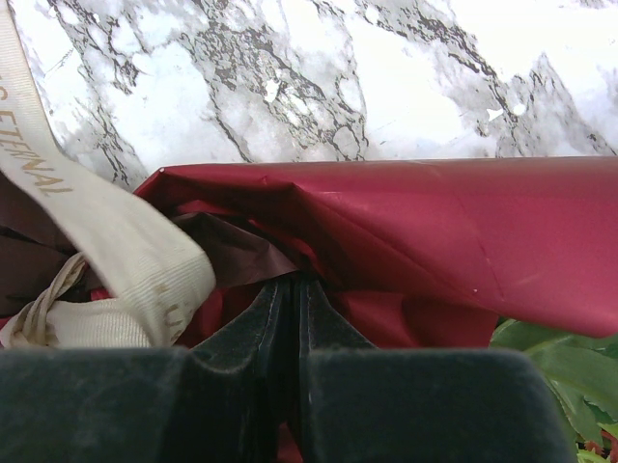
Which is the more distant of the surface at <519, 215> and the surface at <209, 197>?

The surface at <209, 197>.

Please tell me whether the surface at <238, 180> or the surface at <499, 279> is farther from the camera.

The surface at <238, 180>.

How far would I have to move to get from the surface at <590, 313> to the surface at <209, 197> in a straight line?

4.4 inches.

The surface at <498, 113> is how far from the camera?

5.7 inches.

camera to the surface at <295, 243> distance pls

5.1 inches.

From where this photo was taken, how far away is the surface at <590, 313>?

3.4 inches.

